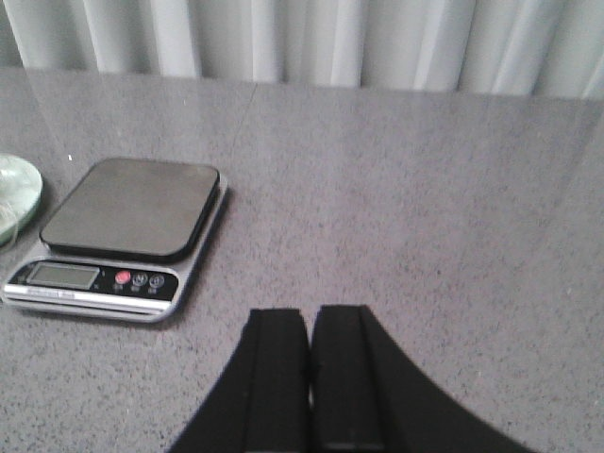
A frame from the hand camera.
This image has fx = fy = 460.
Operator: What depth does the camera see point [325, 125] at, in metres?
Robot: 0.660 metres or so.
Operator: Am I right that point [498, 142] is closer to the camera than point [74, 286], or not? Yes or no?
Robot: No.
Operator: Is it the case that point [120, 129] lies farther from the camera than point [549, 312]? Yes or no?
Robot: Yes.
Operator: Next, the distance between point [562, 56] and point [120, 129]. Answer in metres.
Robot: About 0.668 metres.
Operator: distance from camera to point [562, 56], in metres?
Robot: Somewhere near 0.725 metres.
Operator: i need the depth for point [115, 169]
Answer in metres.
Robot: About 0.492 metres.
